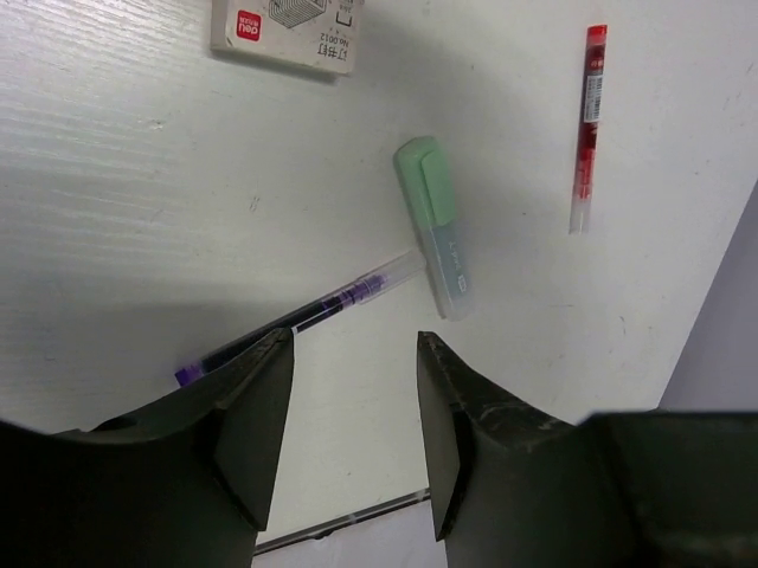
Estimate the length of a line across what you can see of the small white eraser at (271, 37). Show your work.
True size: about 5.7 cm
Edges: (210, 37), (358, 37)
Size in pixels = 358 - 210 = 148 px
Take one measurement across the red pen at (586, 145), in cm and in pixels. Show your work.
True size: about 14.1 cm
Edges: (579, 230), (597, 25)
Size in pixels = sqrt((597 - 579)^2 + (230 - 25)^2) = 206 px
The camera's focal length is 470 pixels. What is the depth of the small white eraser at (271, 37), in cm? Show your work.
Depth = focal length * true size / size in pixels = 470 * 5.7 / 148 = 18.1 cm
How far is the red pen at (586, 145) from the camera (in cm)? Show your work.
Depth = focal length * true size / size in pixels = 470 * 14.1 / 206 = 32.2 cm
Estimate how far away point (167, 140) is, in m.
0.173
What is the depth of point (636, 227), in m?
0.424
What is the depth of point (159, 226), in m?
0.182
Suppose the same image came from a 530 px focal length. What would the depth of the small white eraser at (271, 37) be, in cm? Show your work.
Depth = focal length * true size / size in pixels = 530 * 5.7 / 148 = 20.4 cm
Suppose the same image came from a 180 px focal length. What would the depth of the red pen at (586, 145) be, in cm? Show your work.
Depth = focal length * true size / size in pixels = 180 * 14.1 / 206 = 12.3 cm
